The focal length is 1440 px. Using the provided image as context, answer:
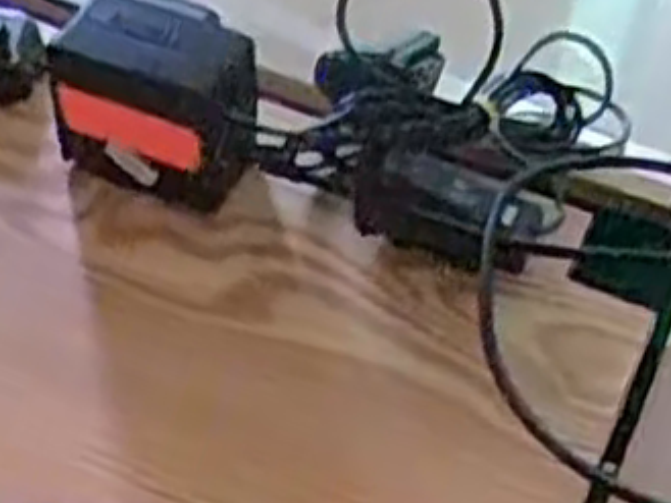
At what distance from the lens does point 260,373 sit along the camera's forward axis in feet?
1.92

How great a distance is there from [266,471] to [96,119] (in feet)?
0.57

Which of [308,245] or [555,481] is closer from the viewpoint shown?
[555,481]

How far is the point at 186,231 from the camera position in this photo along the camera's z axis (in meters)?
0.63

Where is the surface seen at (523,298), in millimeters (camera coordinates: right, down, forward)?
(80, 20, 610)

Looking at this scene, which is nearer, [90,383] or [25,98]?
[90,383]

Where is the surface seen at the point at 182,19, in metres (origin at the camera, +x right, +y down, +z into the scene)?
(-0.064, -0.097, 0.609)

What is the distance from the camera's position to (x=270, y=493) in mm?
547

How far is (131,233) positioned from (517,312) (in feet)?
0.56

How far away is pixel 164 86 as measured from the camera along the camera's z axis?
1.978 feet

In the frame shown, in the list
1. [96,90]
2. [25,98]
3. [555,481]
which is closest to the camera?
[555,481]

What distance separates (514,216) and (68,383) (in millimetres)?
195

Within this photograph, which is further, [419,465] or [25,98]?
[25,98]

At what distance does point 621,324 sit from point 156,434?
0.660ft

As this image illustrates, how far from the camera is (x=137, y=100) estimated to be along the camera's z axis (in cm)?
60.8

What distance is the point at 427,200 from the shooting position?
2.043 ft

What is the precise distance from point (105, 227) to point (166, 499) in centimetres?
14.7

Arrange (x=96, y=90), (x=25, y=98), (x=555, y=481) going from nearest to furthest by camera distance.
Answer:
(x=555, y=481) → (x=96, y=90) → (x=25, y=98)

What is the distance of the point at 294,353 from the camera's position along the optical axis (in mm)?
590

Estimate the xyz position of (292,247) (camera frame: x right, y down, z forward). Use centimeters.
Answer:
(-1.8, -0.2, 62.3)

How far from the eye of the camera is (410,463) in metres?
0.56

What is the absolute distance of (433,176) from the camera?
2.059 feet

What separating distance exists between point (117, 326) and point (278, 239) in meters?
0.08
